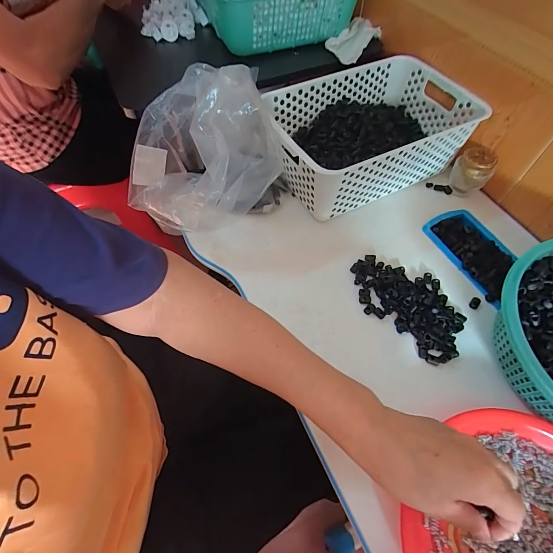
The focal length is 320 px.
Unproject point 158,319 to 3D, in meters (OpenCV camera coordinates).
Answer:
(-0.105, 0.038, 0.284)

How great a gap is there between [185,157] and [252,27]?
26.4 centimetres

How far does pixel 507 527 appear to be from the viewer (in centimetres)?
24.3

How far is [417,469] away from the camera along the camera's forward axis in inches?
8.98

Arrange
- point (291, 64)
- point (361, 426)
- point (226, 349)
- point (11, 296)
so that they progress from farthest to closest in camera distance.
point (291, 64)
point (226, 349)
point (361, 426)
point (11, 296)

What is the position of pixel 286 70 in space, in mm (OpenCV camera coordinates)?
(19, -387, 602)

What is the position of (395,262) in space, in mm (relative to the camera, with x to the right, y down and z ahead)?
(174, -21, 469)

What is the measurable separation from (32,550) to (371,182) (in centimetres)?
50.5

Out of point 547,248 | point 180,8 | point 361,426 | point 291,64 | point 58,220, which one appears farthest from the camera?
point 180,8

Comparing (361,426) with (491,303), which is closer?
(361,426)

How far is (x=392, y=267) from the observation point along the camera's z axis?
464 millimetres

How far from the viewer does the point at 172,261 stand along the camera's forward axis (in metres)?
0.289

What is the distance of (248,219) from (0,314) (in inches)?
14.50

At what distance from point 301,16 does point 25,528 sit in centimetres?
78.9

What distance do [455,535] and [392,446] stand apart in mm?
157

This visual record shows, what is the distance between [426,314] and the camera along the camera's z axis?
16.51 inches

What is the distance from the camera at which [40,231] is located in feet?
0.660

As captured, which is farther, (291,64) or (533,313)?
(291,64)

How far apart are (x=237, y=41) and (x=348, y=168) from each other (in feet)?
1.340

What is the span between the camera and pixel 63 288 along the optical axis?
0.222 meters

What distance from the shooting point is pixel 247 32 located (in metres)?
0.583

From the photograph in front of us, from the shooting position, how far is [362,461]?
24.3cm

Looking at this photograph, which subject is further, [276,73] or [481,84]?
[481,84]
